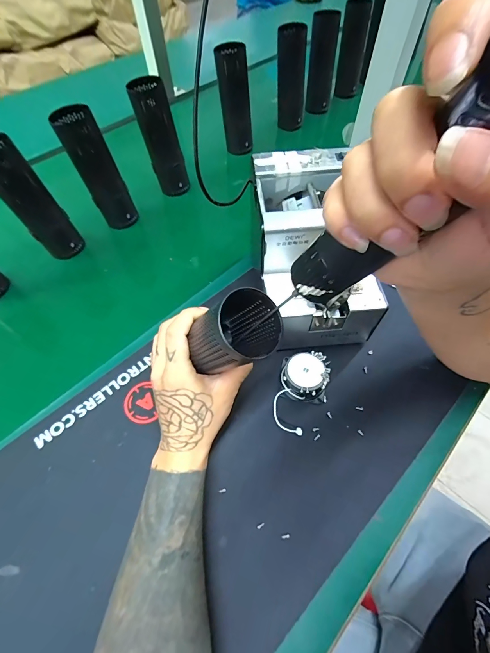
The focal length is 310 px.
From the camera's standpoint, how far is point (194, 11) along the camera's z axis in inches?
66.78

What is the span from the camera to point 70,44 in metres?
1.465

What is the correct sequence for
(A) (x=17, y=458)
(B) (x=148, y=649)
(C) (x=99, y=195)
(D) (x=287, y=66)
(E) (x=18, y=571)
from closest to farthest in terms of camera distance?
(B) (x=148, y=649) → (E) (x=18, y=571) → (A) (x=17, y=458) → (C) (x=99, y=195) → (D) (x=287, y=66)

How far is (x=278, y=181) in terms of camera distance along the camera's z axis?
338 mm

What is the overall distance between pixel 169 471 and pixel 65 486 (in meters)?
0.131

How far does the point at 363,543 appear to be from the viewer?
28.0 cm

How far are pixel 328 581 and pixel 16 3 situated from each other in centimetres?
214.9

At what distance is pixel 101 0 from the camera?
4.783ft

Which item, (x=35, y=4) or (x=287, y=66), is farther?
(x=35, y=4)

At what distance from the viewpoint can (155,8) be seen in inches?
25.15

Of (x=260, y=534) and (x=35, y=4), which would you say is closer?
(x=260, y=534)

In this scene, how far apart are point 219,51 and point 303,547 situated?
2.343ft

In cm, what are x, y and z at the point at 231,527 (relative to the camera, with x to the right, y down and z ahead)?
(-1.3, 18.3, 28.0)

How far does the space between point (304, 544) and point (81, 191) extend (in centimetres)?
56.4

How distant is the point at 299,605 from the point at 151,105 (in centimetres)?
63.3

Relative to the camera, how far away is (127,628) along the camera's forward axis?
20.5cm

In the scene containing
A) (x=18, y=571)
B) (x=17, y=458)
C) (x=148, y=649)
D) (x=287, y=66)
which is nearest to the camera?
(x=148, y=649)

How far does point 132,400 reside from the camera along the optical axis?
353mm

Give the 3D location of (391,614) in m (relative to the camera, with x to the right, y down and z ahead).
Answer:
(0.165, 0.325, 0.347)

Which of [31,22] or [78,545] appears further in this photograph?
[31,22]

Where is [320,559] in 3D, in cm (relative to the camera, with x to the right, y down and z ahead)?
(6.7, 20.7, 27.2)

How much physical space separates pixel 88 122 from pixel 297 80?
0.454m

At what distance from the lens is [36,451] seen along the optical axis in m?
0.327
